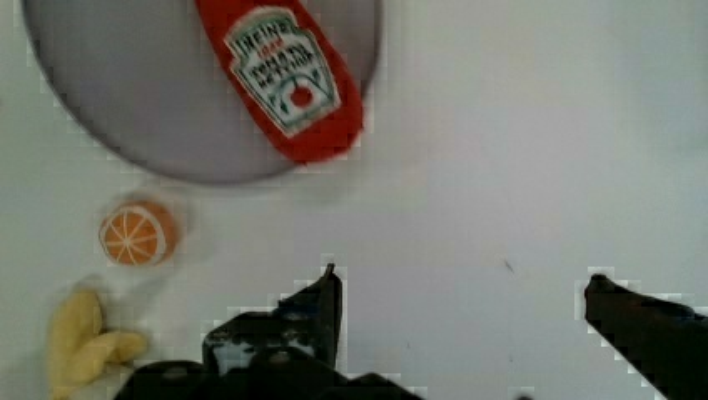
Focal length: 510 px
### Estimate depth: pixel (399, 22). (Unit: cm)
38.6 cm

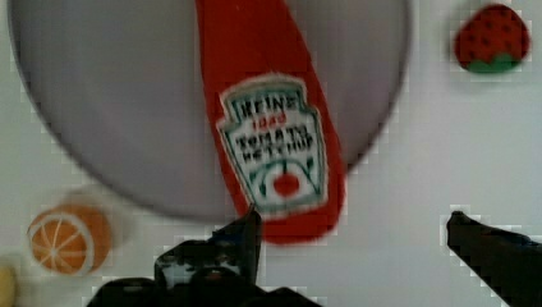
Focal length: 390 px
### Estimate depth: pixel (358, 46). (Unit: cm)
26.6 cm

